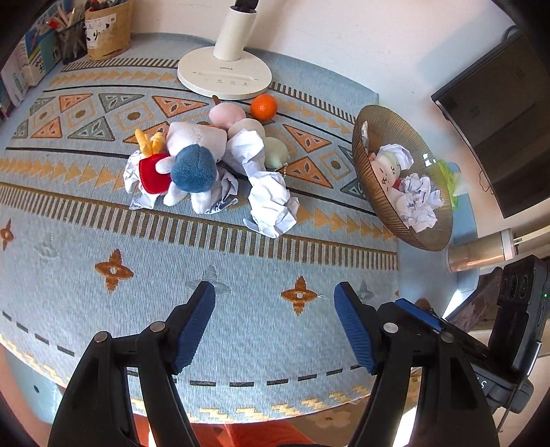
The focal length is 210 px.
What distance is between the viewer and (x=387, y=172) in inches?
10.08

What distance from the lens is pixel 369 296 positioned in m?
0.27

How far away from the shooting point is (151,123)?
0.21m

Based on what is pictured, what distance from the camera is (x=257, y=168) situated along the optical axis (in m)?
0.20

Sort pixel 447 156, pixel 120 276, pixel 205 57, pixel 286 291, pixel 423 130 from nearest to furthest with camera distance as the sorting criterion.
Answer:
pixel 120 276, pixel 286 291, pixel 205 57, pixel 423 130, pixel 447 156

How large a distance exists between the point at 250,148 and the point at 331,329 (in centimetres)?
22.3

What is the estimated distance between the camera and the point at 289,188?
26.1 centimetres

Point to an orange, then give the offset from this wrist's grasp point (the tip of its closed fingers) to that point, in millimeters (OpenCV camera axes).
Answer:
(262, 106), offset (-13, -197, 115)

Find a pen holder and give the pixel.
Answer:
(106, 29)

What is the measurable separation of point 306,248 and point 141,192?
0.20 metres

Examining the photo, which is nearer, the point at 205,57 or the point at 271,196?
the point at 271,196

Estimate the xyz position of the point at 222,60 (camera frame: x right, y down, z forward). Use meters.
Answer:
(-0.084, -0.283, 0.263)

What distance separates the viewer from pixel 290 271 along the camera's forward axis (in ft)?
0.76

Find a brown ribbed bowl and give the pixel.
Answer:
[370, 119]

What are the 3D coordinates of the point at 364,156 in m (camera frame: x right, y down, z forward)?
(0.113, -0.091, 0.234)

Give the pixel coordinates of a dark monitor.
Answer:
(498, 113)

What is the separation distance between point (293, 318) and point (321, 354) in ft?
0.21

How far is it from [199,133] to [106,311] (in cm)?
19.1

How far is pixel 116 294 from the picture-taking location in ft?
0.52

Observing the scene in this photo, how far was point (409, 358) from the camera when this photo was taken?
5.3cm

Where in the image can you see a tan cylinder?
[481,253]
